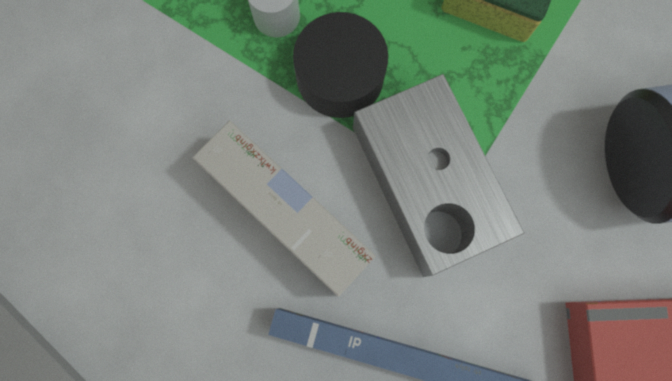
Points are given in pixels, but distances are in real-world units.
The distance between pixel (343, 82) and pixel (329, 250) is 3.8 inches.
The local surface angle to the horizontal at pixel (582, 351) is 90°.
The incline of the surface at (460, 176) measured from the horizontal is 0°.
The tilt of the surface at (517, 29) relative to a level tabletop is 90°.
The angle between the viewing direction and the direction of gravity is 10°.
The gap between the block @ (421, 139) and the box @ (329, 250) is 0.9 inches.
